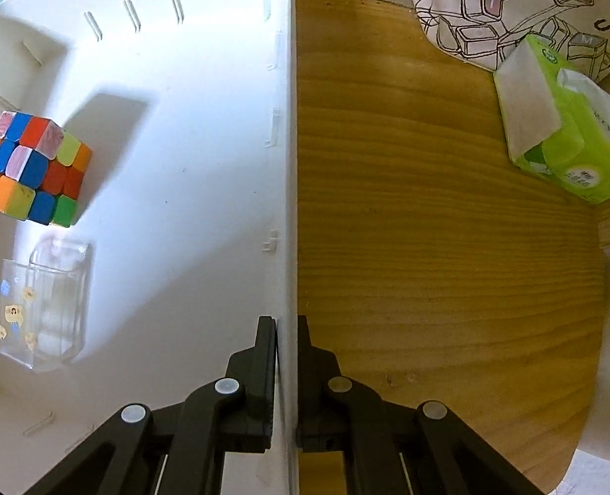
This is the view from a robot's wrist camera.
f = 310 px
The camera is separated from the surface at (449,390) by 17.4 cm.
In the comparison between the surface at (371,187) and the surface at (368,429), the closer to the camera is the surface at (368,429).
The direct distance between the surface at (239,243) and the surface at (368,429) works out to 12.1 cm.
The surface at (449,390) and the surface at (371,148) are 16.9 cm apart.
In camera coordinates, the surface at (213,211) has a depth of 16.4 cm.
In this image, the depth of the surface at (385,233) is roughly 18.0 cm.
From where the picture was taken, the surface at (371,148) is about 18.6 cm away.
